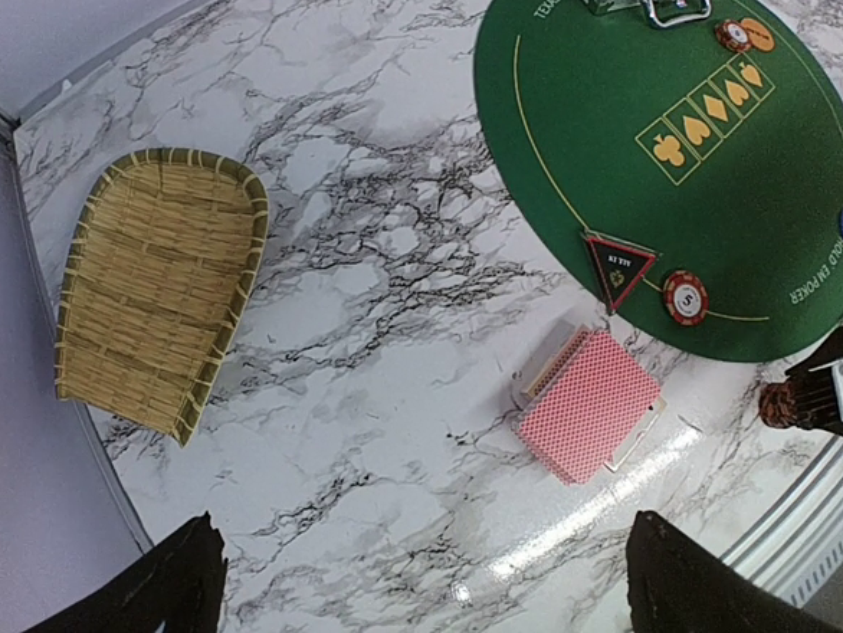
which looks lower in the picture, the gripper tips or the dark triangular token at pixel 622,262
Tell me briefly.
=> The gripper tips are lower in the picture.
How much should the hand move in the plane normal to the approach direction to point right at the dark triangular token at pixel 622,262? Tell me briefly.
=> Shift 15.6 centimeters right and 3.6 centimeters down.
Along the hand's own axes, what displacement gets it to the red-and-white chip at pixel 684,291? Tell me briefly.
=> Go 20.8 centimeters right, 5.3 centimeters down and 25.5 centimeters forward.
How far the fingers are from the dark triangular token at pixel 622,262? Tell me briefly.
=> Something like 31.6 centimeters.
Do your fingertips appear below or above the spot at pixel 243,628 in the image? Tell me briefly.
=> The fingertips appear above the spot at pixel 243,628 in the image.
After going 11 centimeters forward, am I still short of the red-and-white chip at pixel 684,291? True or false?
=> true
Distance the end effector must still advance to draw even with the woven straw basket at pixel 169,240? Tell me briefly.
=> 27.3 centimeters along the approach axis.
